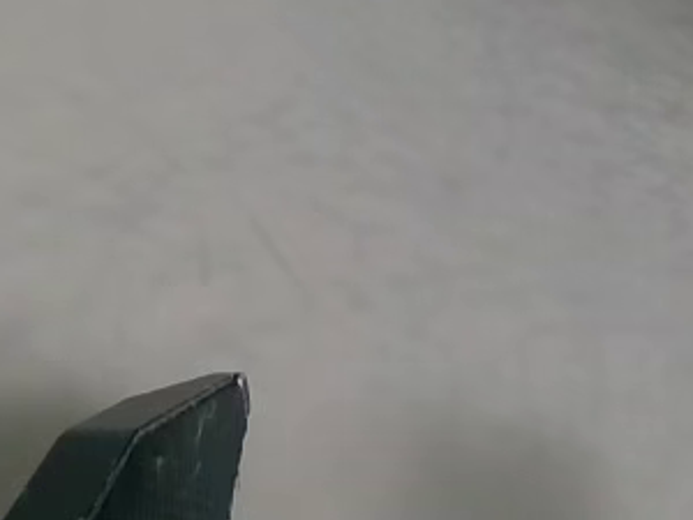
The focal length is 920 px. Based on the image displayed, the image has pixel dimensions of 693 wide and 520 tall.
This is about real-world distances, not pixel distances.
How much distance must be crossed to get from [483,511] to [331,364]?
35mm

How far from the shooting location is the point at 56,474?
2.92 inches

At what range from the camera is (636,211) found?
0.683 ft

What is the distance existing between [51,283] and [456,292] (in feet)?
0.232

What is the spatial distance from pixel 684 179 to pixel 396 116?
76mm

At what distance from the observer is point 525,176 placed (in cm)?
20.6

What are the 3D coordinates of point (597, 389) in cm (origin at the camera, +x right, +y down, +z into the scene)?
(4.7, 2.4, 16.5)

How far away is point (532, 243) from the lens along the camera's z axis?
0.190 metres

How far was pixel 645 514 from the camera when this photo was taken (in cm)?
14.8

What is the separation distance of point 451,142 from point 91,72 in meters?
0.076

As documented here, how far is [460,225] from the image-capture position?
0.616 feet

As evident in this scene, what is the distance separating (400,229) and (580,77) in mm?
91

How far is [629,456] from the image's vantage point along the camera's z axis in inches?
6.14

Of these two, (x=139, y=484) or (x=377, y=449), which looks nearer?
(x=139, y=484)

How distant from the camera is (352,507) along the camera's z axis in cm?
13.6

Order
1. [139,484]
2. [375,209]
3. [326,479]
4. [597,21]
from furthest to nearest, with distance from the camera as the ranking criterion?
[597,21]
[375,209]
[326,479]
[139,484]

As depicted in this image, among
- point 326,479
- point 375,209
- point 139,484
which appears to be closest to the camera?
point 139,484

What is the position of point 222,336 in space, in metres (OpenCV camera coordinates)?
(-0.020, 0.013, 0.152)

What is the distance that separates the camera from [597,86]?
0.242 metres

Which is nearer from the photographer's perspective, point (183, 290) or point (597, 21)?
point (183, 290)

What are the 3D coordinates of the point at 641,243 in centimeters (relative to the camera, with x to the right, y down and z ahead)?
(6.6, -0.4, 20.0)

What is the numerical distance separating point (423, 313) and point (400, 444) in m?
0.030
